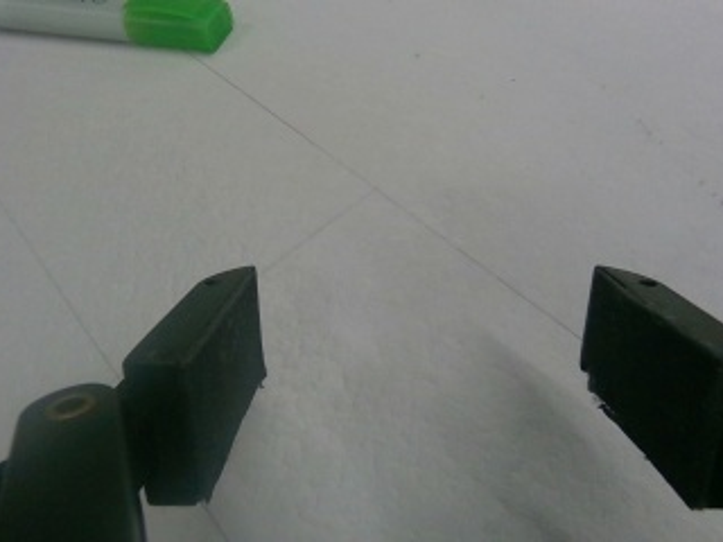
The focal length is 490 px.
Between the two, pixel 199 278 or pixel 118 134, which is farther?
pixel 118 134

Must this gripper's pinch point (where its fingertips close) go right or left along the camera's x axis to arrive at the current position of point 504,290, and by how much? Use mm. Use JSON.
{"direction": "right", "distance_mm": 28}

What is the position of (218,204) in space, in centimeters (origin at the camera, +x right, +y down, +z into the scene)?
(-4.7, -2.2, 16.4)

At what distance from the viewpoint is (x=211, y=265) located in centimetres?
15.0

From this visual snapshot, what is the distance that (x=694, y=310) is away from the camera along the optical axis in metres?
0.076

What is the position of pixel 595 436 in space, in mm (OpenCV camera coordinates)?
(56, 40, 114)

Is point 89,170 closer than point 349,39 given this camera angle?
Yes

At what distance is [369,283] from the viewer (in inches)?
5.62

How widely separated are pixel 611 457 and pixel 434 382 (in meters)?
0.044

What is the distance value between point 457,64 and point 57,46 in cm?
17.9

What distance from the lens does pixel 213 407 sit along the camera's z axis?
2.92 inches

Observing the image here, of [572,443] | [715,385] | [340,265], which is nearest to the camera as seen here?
[715,385]

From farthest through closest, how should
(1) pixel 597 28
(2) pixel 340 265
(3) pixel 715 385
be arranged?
(1) pixel 597 28 → (2) pixel 340 265 → (3) pixel 715 385

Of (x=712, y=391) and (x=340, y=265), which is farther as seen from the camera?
(x=340, y=265)

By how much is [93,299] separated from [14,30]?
0.171 meters

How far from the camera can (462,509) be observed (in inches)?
4.26

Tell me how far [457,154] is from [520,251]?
0.045 m

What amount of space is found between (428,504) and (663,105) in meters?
0.165

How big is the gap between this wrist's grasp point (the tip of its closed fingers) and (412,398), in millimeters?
28

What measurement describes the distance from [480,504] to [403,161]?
4.30 inches

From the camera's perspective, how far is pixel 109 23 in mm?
215

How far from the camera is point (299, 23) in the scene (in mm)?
223

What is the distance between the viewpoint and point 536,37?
0.205 meters

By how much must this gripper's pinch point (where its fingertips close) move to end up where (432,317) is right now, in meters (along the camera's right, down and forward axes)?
(0.007, 0.006, 0.023)

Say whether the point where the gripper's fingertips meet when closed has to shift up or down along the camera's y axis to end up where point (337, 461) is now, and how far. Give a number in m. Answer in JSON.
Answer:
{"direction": "down", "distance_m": 0.039}

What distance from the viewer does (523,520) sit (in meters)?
0.106

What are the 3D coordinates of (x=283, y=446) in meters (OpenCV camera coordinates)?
(-0.019, 0.042, 0.119)
